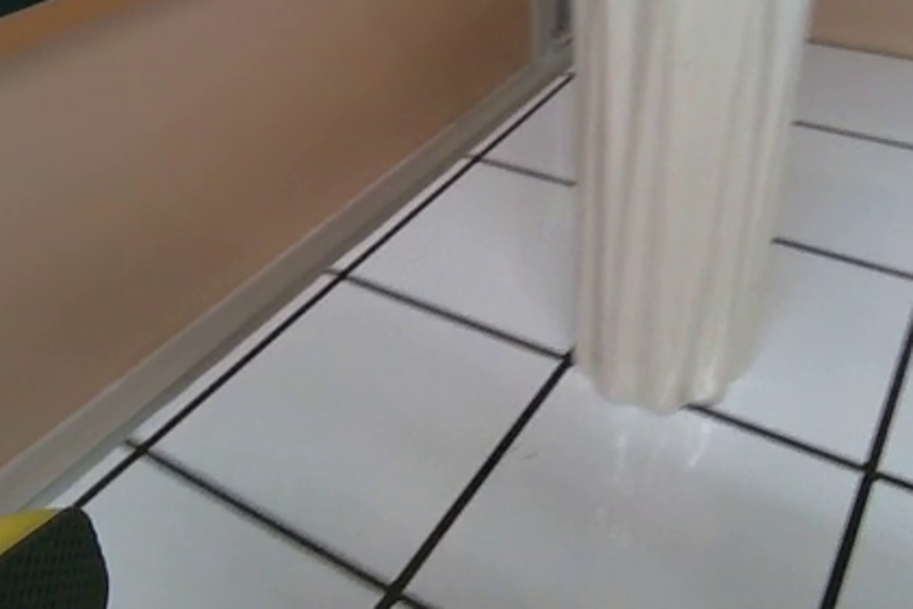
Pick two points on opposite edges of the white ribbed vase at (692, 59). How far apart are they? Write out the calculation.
True size: about 5.5 cm
Opposite edges: (575, 51), (798, 68)
Size in the image = sqrt((798 - 575)^2 + (68 - 51)^2) = 224 px
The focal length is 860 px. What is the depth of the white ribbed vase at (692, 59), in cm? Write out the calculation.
Distance from the camera = focal length * true size / size in the image = 860 * 5.5 / 224 = 21.1 cm
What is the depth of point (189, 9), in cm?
33.7
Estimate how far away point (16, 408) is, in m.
0.312
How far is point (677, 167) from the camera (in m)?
0.217
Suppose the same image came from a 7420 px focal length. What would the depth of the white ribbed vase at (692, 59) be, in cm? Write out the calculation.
Distance from the camera = focal length * true size / size in the image = 7420 * 5.5 / 224 = 182.2 cm
